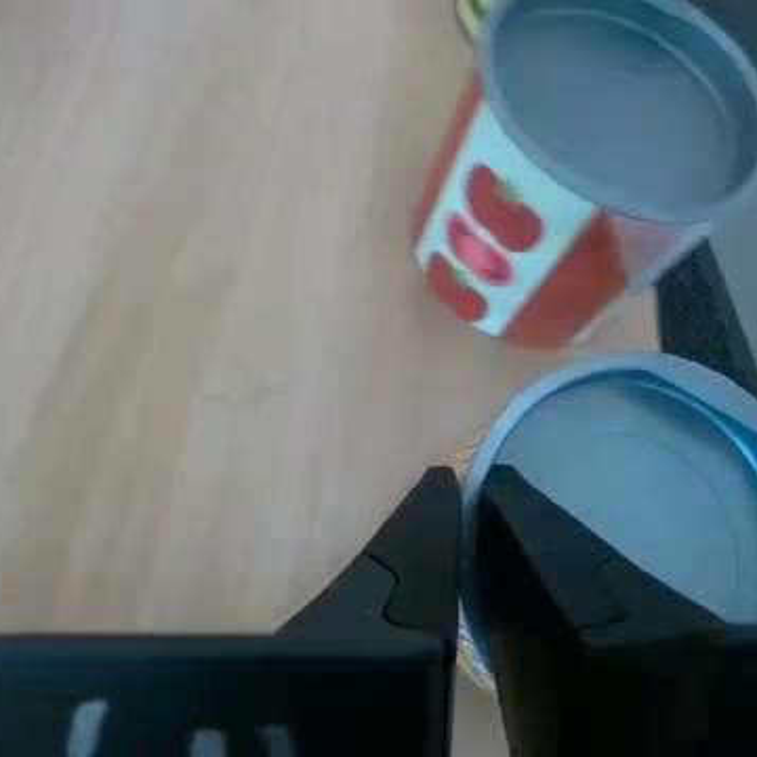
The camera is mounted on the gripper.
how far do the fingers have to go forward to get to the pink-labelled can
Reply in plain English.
Moving straight along its axis, the tool tip reaches the level of the pink-labelled can after 3.0 cm.
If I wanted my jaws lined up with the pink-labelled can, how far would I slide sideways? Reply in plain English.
The side offset from the fingertips to the pink-labelled can works out to 2.5 cm to the right.
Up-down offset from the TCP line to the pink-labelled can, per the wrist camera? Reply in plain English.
The up/down move of the end effector in its own frame that lines it up with the pink-labelled can is 5.1 cm up.
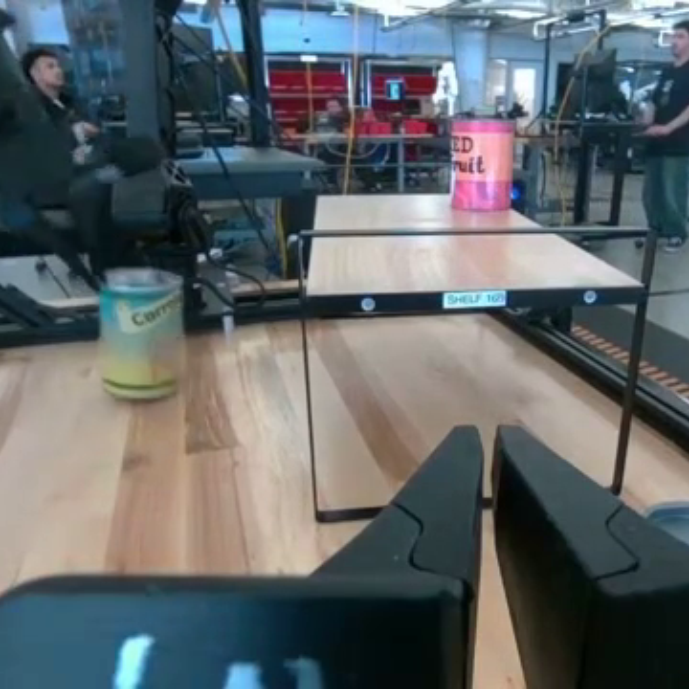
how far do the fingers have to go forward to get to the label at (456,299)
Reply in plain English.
Moving straight along its axis, the tool tip reaches the level of the label at (456,299) after 24.1 cm.
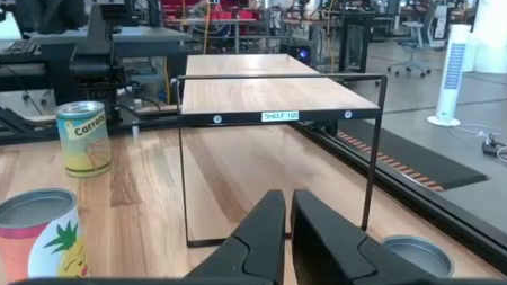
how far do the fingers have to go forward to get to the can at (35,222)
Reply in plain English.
Moving straight along its axis, the tool tip reaches the level of the can at (35,222) after 16.3 cm.
